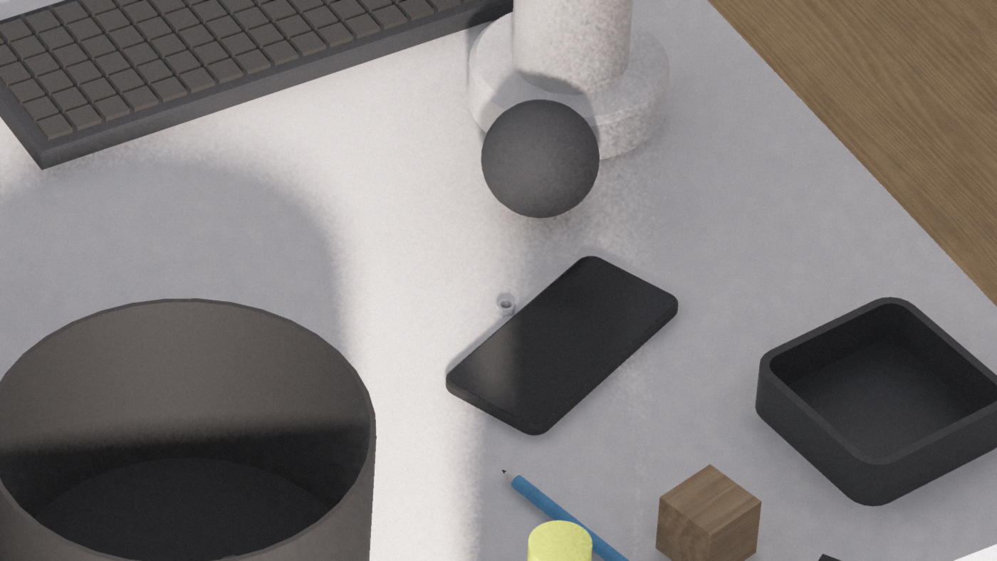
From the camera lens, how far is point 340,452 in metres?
2.129

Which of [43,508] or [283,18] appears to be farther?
[283,18]

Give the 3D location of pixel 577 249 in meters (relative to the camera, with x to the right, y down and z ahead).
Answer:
(0.046, -0.018, 2.341)

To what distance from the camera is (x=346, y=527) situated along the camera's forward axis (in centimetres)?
202.6

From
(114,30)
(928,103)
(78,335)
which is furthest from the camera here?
(928,103)

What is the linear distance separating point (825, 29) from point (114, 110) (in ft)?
4.868

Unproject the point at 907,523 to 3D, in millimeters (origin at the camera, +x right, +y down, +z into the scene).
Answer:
(222, 132, 2179)

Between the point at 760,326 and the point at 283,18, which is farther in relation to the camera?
the point at 283,18

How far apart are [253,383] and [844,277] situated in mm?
382

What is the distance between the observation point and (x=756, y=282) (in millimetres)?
2324

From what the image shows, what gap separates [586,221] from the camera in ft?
7.745

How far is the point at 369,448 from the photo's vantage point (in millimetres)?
2042

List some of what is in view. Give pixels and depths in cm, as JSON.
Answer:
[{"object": "nut", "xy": [505, 304], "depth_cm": 229.9}, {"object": "phone", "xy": [561, 345], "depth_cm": 226.5}]

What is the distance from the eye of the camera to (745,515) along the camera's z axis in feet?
6.983

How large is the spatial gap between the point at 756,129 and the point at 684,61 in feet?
0.254

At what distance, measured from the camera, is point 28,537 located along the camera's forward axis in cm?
200.4

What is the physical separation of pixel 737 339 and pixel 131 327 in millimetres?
367

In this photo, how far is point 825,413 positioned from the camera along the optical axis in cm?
223.9
